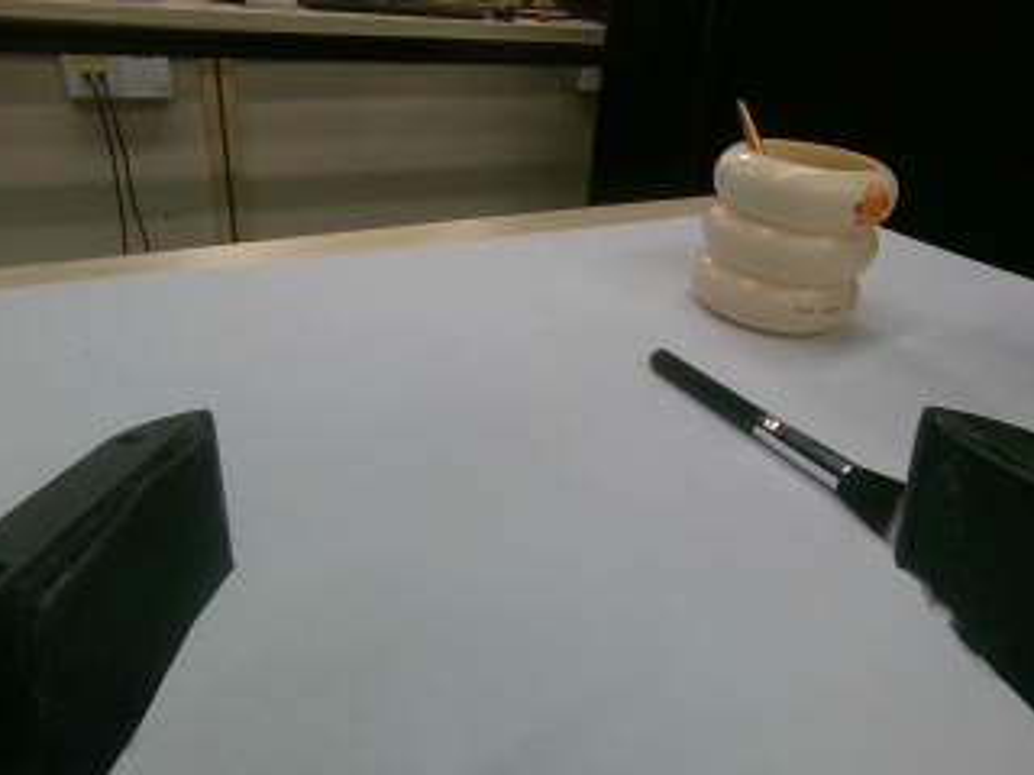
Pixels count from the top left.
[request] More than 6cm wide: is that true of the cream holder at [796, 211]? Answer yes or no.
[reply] yes
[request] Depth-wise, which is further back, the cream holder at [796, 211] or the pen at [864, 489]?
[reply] the cream holder
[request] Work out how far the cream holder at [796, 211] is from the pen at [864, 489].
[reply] 17.3cm
